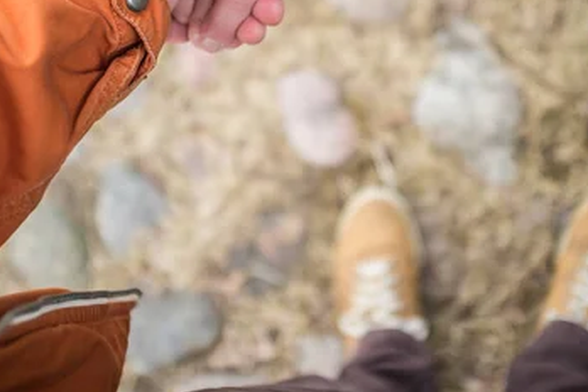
### what depth is the gray rock at (472, 105) at
Report lengths in feet. No need to be exact.
4

### Is it more than 10 ft from the camera to the surface at (311, 108)?
no

### Please estimate how far the surface at (193, 97) lies from the surface at (416, 41). Report lengths in feet. No need to be exact.
1

### the depth at the surface at (416, 41) in feet? No need to be exact.
4

### camera to the surface at (193, 97) distance pls
Report lengths in feet. No need to be exact.
4

